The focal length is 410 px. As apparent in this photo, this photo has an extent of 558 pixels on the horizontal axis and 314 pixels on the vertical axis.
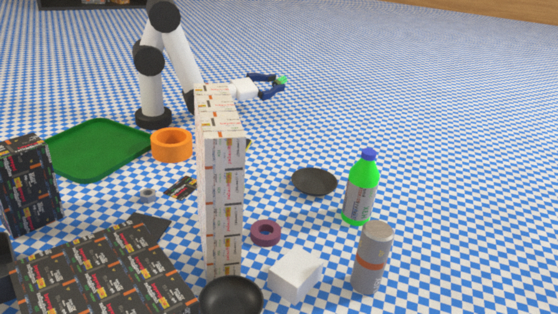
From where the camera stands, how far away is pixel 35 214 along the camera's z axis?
796mm

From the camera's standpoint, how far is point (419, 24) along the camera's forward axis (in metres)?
2.598

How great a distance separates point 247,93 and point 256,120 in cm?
11.2

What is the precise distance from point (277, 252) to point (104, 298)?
0.332 m

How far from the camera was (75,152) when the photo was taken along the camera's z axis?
1.048 metres

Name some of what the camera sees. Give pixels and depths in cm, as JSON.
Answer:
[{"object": "box", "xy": [219, 179], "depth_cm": 60.7}, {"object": "card", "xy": [182, 188], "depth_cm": 95.9}, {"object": "bowl", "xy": [314, 181], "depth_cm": 101.9}]

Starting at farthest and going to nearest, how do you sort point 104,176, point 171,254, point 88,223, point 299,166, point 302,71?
point 302,71
point 299,166
point 104,176
point 88,223
point 171,254

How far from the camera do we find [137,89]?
1.419m

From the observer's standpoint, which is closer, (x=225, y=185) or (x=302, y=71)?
(x=225, y=185)

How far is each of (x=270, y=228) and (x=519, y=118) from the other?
109.7 cm

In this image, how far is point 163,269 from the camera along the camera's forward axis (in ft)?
2.097

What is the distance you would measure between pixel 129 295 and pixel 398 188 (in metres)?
0.684

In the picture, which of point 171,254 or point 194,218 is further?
point 194,218

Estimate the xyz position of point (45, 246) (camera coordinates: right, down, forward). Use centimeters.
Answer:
(-43.7, 16.7, 77.5)

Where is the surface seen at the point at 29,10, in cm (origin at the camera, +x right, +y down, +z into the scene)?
(-131.0, -77.0, 217.7)

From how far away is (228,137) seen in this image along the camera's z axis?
1.884 ft

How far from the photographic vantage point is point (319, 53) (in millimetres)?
1930

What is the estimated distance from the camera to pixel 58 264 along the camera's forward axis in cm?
63.2
